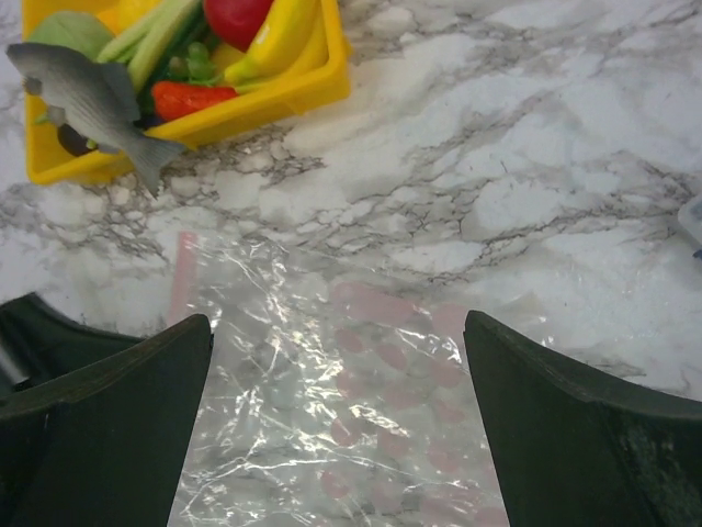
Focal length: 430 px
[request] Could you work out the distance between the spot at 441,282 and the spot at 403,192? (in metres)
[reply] 0.086 m.
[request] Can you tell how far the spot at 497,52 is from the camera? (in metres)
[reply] 0.363 m.
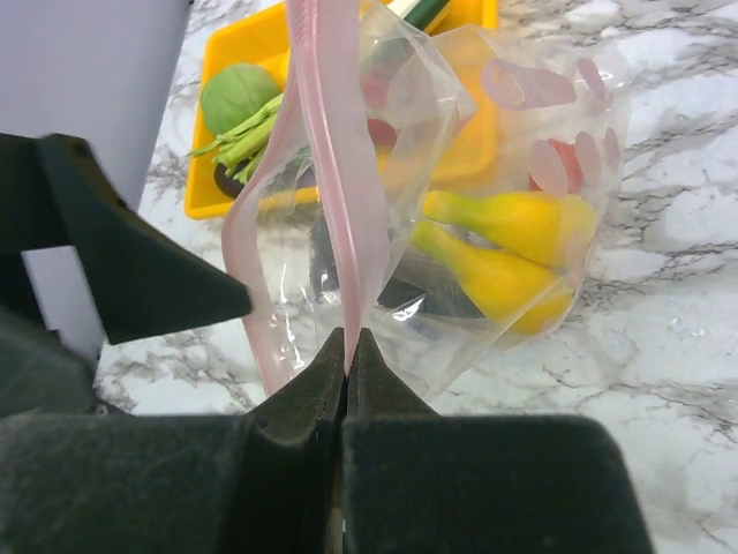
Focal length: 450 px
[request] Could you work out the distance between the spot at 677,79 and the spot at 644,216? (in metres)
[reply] 0.114 m.
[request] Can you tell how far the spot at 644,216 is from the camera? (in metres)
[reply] 0.351 m.
